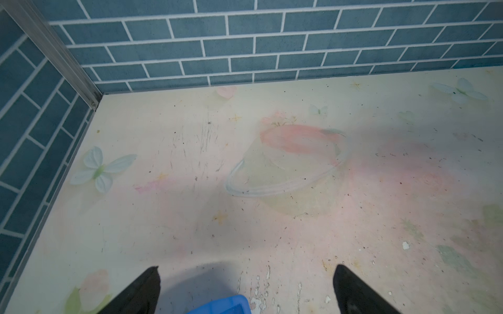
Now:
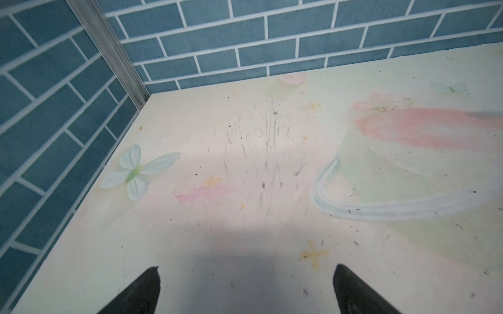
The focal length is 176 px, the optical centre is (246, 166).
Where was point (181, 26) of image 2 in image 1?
[128, 40]
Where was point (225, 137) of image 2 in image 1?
[171, 142]
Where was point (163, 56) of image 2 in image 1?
[111, 61]
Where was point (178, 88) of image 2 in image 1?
[129, 89]
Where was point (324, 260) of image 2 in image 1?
[225, 219]
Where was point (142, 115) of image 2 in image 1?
[97, 118]
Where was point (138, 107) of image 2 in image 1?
[91, 105]
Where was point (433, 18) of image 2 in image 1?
[320, 55]
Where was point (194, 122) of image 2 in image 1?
[146, 127]
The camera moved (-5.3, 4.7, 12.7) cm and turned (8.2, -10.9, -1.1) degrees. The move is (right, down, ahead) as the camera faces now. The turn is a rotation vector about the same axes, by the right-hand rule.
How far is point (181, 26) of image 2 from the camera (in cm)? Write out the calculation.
In image 1: (128, 40)
Lens distortion: small, but non-square pixels can throw off triangulation
Depth ≈ 33.5 cm
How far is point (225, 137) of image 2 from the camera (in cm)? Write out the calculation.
In image 1: (171, 142)
Lens distortion: small
Corrected for the turn = (171, 142) rotated by (-8.2, 10.9, 1.1) degrees = (209, 167)
Shift in y = 167 - 137 = 30 px
Pixels from centre = 167 - 166 = 1 px
Depth = (focal length * move down - pixels from centre * move ahead) / shift = (176 * 4.7 - 1 * 12.7) / 30 = (827.2 - 12.7) / 30 = 814.5 / 30 = 27.1 cm
